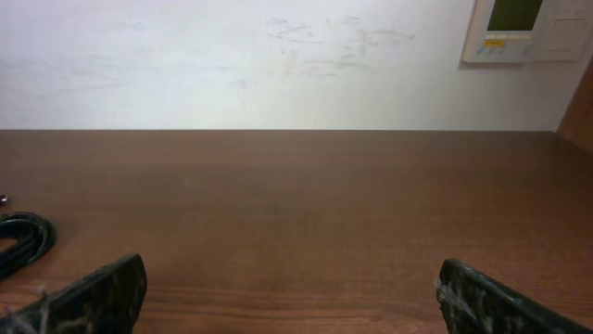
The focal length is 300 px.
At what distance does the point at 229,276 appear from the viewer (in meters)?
0.306

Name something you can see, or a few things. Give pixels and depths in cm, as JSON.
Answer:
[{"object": "coil", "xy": [23, 236], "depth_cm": 33.8}]

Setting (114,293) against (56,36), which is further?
(56,36)

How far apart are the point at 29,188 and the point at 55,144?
168 mm

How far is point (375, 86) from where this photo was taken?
597mm

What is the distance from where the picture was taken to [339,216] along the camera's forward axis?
390 millimetres

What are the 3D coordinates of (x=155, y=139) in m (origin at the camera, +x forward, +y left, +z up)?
(0.596, 0.276, 0.052)

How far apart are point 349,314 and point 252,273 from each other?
104 mm

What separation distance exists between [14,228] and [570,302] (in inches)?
23.06

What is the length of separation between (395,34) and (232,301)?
51.7cm

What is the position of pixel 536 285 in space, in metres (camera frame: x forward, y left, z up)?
(0.297, -0.242, -0.119)

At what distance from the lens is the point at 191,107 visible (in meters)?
0.613

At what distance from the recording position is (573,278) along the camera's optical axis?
1.001 ft

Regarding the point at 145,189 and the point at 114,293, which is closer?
the point at 114,293

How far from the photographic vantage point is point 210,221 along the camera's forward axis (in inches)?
15.02

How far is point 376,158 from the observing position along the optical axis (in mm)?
532

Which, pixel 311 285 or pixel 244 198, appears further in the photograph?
pixel 244 198

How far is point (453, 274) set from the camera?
88 millimetres
